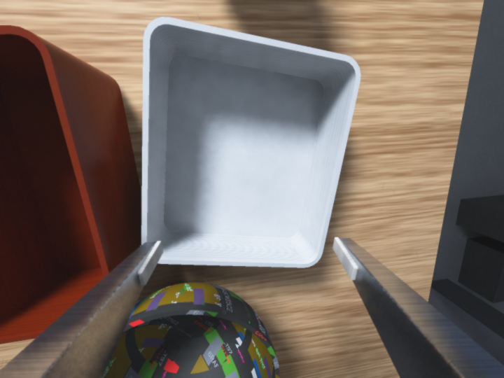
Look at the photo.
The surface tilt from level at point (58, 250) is 1°.
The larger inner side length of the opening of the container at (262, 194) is 16 centimetres.
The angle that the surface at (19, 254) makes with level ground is 90°.
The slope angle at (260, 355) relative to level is 68°.
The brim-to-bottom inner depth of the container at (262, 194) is 5 centimetres.
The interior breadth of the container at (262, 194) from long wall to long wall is 14 centimetres.
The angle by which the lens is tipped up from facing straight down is 16°.
